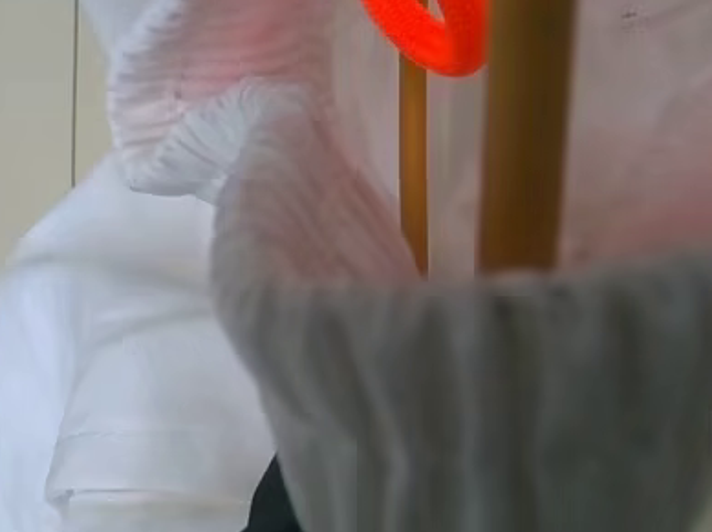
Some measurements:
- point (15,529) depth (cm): 19
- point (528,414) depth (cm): 6
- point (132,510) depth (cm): 16
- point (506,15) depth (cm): 7
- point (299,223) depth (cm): 9
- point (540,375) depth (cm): 6
